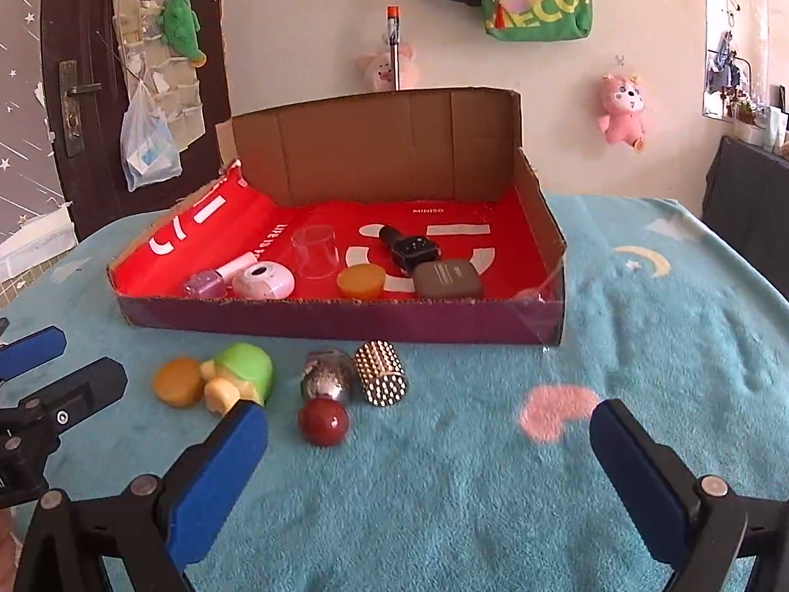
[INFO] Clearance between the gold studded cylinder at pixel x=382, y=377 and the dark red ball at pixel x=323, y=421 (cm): 1.7
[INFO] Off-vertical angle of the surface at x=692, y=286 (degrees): 90
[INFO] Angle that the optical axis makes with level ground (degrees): 33
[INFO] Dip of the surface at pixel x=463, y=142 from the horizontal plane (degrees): 90
